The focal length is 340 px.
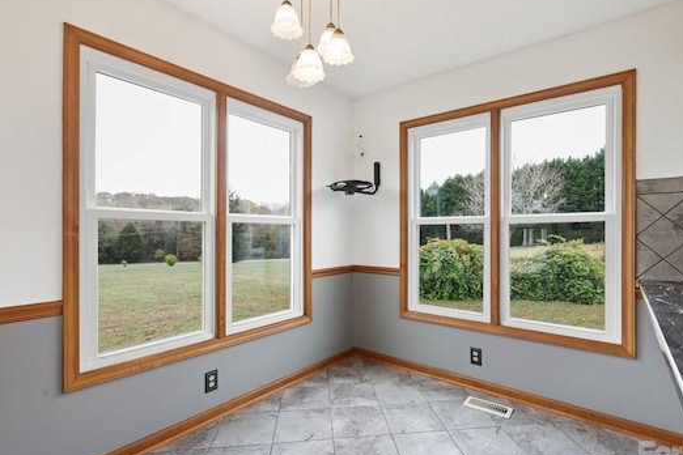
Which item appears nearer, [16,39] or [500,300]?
[16,39]

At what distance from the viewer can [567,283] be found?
238 centimetres

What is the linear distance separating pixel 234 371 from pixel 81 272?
116 centimetres

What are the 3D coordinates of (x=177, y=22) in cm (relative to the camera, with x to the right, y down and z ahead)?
(-100, -125, 218)

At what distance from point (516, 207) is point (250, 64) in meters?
2.27

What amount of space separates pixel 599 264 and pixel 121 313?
3.02m

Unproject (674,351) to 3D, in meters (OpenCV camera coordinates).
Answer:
(0.96, 0.36, 0.94)

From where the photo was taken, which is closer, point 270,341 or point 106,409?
point 106,409

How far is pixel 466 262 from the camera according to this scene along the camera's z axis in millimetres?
2859

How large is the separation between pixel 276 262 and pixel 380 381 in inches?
52.2

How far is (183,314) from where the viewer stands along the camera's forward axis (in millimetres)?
2249

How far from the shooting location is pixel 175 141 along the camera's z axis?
2.24 m

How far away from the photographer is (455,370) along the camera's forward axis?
275 centimetres

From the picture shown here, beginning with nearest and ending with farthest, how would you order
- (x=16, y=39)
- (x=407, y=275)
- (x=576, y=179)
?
(x=16, y=39) → (x=576, y=179) → (x=407, y=275)

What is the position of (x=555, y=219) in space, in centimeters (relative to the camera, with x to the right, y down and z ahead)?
(155, -6, 241)

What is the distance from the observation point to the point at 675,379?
2.73 ft

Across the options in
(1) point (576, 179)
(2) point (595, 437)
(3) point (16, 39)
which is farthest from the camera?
(1) point (576, 179)

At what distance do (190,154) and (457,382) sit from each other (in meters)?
2.64

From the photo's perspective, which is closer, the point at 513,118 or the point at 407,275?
the point at 513,118

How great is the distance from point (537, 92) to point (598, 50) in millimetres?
403

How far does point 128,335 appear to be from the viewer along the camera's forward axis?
1.99 metres

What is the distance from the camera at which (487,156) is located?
2716mm

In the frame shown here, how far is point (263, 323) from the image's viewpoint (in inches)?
105
